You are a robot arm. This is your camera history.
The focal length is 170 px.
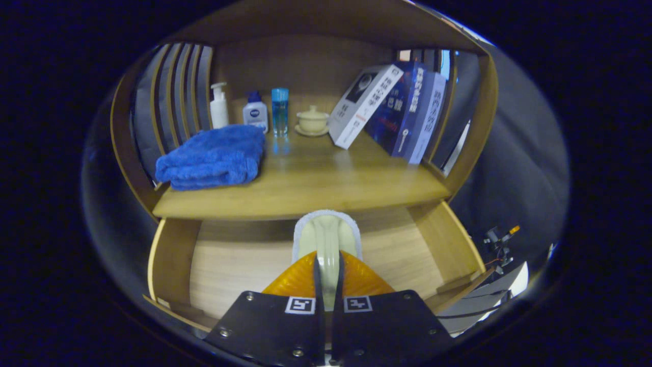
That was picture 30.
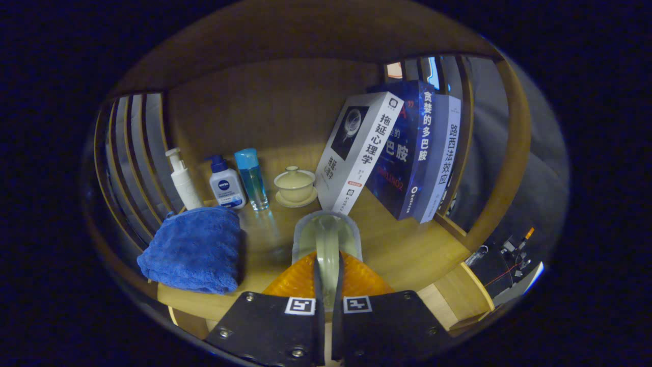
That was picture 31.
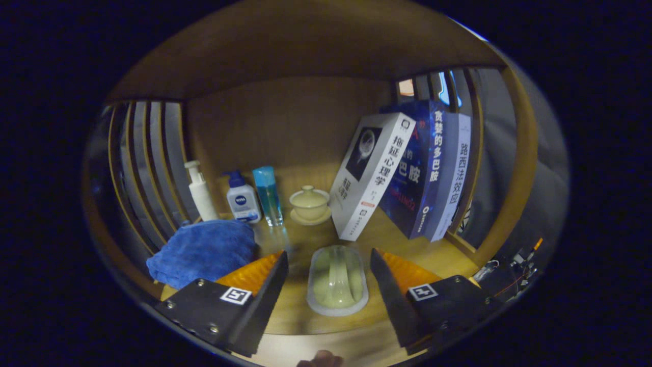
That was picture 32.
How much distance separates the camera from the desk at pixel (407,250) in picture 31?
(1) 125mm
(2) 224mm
2

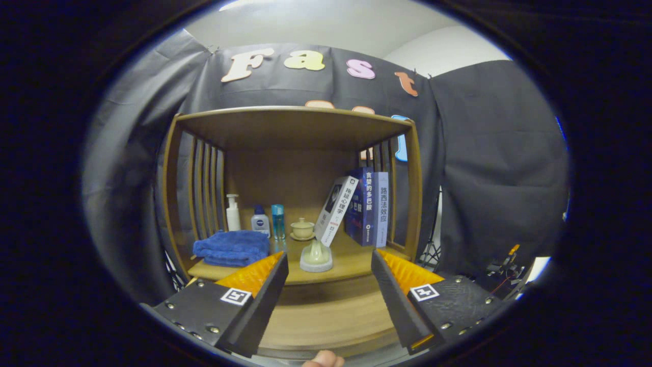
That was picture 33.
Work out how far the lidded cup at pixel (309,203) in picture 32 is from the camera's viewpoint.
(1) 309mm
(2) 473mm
1

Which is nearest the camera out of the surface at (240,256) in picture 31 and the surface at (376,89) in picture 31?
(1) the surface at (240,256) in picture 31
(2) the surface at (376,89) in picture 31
1

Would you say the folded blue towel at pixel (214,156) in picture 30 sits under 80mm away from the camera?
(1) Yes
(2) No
2

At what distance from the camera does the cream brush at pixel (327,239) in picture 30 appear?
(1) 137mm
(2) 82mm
1

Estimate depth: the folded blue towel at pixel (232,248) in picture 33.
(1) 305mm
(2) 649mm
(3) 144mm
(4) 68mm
1

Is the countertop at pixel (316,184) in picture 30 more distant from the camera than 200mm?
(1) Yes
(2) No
1

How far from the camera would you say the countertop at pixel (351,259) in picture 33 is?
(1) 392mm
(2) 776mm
1

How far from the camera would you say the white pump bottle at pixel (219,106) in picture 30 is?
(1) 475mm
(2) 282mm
2

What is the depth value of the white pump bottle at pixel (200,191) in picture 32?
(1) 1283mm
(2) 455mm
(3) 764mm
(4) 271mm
4

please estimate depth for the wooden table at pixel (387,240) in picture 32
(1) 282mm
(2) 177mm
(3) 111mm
1

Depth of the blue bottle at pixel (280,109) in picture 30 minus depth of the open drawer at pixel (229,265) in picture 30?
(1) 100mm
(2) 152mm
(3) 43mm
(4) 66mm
1

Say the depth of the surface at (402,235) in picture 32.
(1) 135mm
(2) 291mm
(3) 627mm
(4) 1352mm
2

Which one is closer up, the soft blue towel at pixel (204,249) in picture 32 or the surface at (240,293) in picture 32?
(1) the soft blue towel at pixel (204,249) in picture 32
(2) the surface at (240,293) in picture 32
2

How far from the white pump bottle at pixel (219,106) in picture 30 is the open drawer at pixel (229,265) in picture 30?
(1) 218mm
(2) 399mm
2

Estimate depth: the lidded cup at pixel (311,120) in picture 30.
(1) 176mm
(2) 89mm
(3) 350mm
3

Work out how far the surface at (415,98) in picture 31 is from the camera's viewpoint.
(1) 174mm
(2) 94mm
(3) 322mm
1

